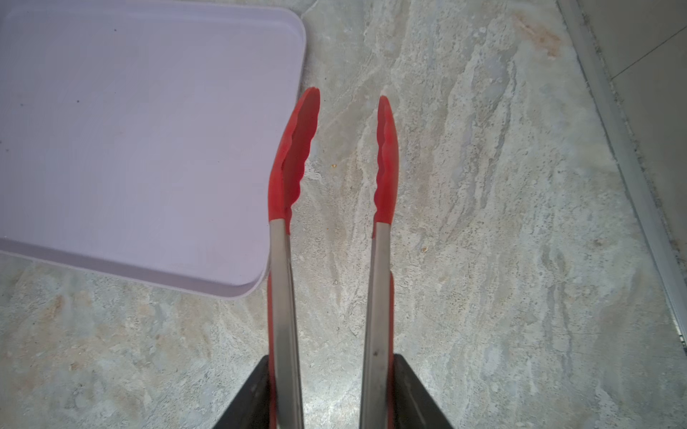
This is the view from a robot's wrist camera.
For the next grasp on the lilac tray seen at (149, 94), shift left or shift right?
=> Confirmed: left.
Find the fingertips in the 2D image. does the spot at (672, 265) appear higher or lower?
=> The spot at (672, 265) is higher in the 2D image.
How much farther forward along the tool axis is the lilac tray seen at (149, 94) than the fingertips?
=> Estimated 22.9 cm.
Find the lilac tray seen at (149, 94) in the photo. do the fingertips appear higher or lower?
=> The fingertips are lower in the photo.
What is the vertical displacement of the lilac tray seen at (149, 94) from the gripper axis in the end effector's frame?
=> 9.4 cm up in the tool frame.
